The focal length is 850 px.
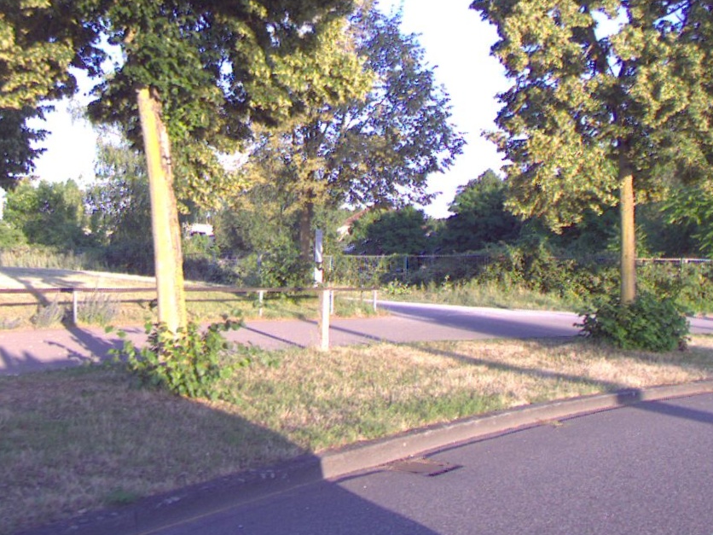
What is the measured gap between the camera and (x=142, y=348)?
8.07 metres

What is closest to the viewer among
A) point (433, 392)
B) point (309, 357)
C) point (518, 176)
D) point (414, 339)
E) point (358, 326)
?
point (433, 392)

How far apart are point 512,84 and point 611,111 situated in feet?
6.33

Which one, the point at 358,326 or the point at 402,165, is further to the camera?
the point at 402,165

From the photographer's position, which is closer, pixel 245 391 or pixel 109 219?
pixel 245 391

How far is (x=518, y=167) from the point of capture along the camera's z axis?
1398cm

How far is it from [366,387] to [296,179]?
12.1 metres

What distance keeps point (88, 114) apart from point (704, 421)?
7982 mm

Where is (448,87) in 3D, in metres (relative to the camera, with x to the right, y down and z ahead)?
(2.24, -4.45, 22.60)

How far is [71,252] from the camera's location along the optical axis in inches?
1841

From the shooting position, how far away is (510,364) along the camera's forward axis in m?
12.6

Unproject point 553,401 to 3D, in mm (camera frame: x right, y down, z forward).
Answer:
(1986, 1339, 9421)

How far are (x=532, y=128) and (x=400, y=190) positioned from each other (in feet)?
26.1

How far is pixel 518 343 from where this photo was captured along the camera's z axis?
51.5 ft

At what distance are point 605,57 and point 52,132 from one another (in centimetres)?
1021

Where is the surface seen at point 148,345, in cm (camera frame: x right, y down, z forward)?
(-200, 73, 798)

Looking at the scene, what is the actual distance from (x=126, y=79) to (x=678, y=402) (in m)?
6.98

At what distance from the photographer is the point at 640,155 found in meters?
15.8

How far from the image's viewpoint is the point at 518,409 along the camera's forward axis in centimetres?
886

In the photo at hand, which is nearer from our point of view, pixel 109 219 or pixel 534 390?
pixel 534 390

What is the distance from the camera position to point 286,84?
10181mm

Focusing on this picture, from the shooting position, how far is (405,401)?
8600 millimetres

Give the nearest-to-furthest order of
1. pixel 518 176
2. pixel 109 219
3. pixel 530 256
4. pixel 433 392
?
pixel 433 392 → pixel 518 176 → pixel 530 256 → pixel 109 219
